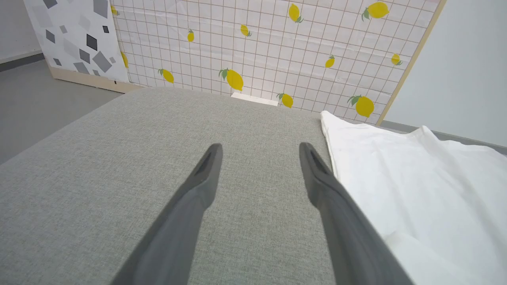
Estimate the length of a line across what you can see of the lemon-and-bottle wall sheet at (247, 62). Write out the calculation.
True size ≈ 125.0 cm
Opposite edges: (128, 62), (409, 62)
Size in the image = 409 − 128 = 281 px
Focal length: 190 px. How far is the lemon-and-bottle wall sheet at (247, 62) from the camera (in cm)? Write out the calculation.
Distance = focal length × true size ÷ size in the image = 190 × 125.0 ÷ 281 = 84.5 cm
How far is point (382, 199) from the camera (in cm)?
21.9
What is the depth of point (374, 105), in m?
0.834
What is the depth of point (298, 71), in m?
0.825
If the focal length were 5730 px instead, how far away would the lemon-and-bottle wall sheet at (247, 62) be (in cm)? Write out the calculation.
Distance = focal length × true size ÷ size in the image = 5730 × 125.0 ÷ 281 = 2548.9 cm
